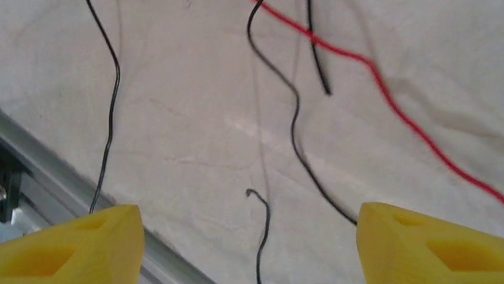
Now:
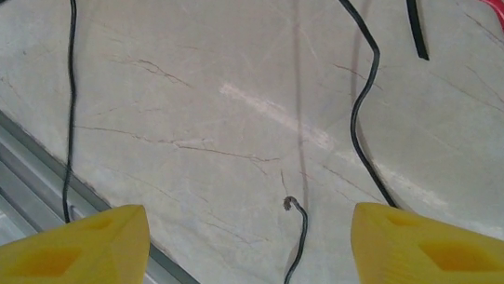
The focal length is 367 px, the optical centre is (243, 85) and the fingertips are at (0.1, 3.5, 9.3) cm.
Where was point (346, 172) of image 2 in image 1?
[292, 173]
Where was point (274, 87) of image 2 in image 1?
[243, 116]
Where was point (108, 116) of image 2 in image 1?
[126, 142]
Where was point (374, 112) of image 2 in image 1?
[306, 131]
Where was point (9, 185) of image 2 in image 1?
[43, 202]
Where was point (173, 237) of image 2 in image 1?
[176, 233]
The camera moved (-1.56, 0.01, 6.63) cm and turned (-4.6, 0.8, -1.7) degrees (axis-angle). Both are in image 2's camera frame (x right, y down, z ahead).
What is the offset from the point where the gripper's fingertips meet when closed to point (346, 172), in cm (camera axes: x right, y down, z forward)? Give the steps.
Match in image 1: (292, 173)
Lens distortion: small
With the camera's turn undone = (292, 173) rotated by (4.6, -0.8, 1.7) degrees = (284, 144)
Disparity in x = 284 - 346 = -62 px
Pixels from centre = 284 - 243 = 41 px
Depth = (focal length × move right - pixels from centre × move ahead) / disparity = (367 × (-1.56) - 41 × 6.63) / (-62) = (-572.52 - 271.83) / (-62) = -844.35 / (-62) = 13.6 cm
Right of the camera = (x - centre x) × depth / focal length = (346 - 243) × 13.6 / 367 = 3.8 cm
Down from the camera = (y - centre y) × depth / focal length = (172 - 85) × 13.6 / 367 = 3.2 cm
Offset = (right, down, depth) - fingertips = (3.8, 3.2, 13.6) - (0.1, 3.5, 9.3) = (3.7, -0.3, 4.3) cm
Would the fingertips close on that exact spot? no
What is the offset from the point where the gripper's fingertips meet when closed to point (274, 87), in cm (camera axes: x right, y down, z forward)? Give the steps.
Match in image 1: (243, 116)
Lens distortion: small
With the camera's turn undone = (243, 116) rotated by (4.6, -0.8, 1.7) degrees = (237, 86)
Disparity in x = 237 - 274 = -37 px
Pixels from centre = 237 - 243 = -6 px
Depth = (focal length × move right - pixels from centre × move ahead) / disparity = (367 × (-1.56) - (-6) × 6.63) / (-37) = (-572.52 - (-39.78)) / (-37) = -532.74 / (-37) = 14.4 cm
Right of the camera = (x - centre x) × depth / focal length = (274 - 243) × 14.4 / 367 = 1.2 cm
Down from the camera = (y - centre y) × depth / focal length = (87 - 85) × 14.4 / 367 = 0.1 cm
Offset = (right, down, depth) - fingertips = (1.2, 0.1, 14.4) - (0.1, 3.5, 9.3) = (1.1, -3.4, 5.1) cm
Would the fingertips close on that exact spot? no
